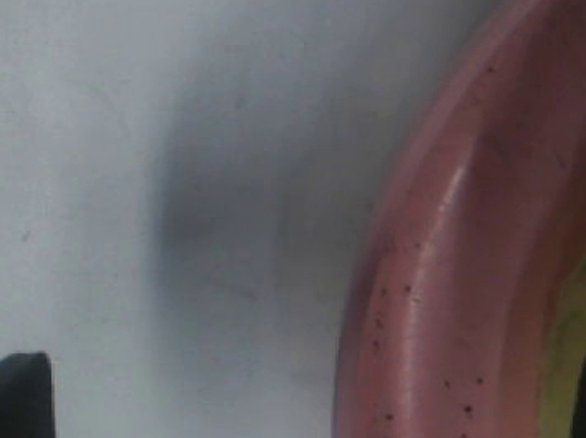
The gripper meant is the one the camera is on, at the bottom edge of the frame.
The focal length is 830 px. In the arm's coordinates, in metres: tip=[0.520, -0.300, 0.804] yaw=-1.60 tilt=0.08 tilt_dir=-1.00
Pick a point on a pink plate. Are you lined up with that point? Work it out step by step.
Pink plate: pixel (570, 88)
Going straight down, the gripper lands at: (295, 269)
Error right in the picture ≈ 0.049 m
Error up in the picture ≈ 0.039 m
Picture right, in the arm's axes = (cos(yaw), sin(yaw)) = (cos(-1.60), sin(-1.60)) = (-0.029, -1.000)
Picture up, in the arm's axes = (-sin(yaw), cos(yaw)) = (1.000, -0.029)
Move = error right × picture right + error up × picture up = 0.049 × (-0.029, -1.000) + 0.039 × (1.000, -0.029) = (0.038, -0.050) m
Target = tip + move = (0.520, -0.300) + (0.038, -0.050) = (0.558, -0.350) m
Distance to move = √(0.038² + (-0.050)²) = 0.063 m
Lined up (within 0.02 m)? 0.063 ≥ 0.02, so no
